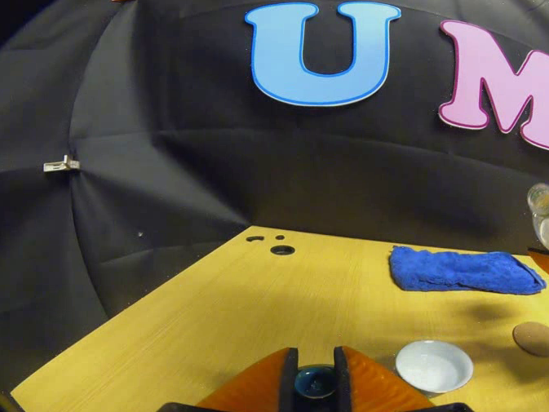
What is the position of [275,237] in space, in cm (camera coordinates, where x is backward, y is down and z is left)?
(-68.2, 9.3, -0.1)

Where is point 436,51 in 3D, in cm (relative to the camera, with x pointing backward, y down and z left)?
(-36.9, -37.2, -30.0)

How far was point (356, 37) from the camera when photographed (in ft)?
1.369

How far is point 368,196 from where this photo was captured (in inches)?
22.69

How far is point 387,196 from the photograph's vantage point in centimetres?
55.7

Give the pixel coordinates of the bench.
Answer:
(245, 316)

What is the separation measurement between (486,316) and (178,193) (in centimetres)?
75.6

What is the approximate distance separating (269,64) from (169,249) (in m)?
0.599

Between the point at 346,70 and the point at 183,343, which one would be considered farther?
the point at 346,70

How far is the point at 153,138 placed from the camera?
0.650 metres

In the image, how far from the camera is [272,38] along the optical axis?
0.468 meters

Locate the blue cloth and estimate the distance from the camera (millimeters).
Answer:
(461, 270), 409 millimeters

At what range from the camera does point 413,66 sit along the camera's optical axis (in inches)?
16.01

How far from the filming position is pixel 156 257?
700 millimetres

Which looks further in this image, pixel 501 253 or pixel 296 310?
pixel 501 253

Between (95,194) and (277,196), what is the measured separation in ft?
1.644

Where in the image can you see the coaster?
(537, 338)

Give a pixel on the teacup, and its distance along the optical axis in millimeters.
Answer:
(434,365), 178 millimeters

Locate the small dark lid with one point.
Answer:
[315, 382]

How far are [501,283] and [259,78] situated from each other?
27.11 inches

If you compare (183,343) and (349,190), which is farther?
(349,190)

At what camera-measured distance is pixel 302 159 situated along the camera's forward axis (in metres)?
0.589
